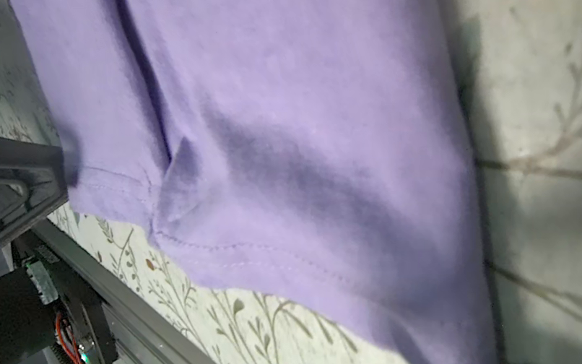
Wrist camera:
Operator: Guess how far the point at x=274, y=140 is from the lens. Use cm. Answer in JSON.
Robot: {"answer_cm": 11.2}
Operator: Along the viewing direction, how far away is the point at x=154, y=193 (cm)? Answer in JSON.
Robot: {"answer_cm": 18.0}
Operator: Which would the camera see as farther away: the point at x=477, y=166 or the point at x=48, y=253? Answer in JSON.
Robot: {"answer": "point at x=48, y=253"}
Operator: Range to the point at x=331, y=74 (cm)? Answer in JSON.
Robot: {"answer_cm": 9.1}
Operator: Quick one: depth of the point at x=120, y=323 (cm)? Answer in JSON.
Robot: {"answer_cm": 35.2}
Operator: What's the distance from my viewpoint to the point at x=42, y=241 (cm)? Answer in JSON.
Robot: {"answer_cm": 47.4}
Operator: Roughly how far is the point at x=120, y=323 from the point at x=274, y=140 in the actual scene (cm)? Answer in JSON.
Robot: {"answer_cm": 27.3}
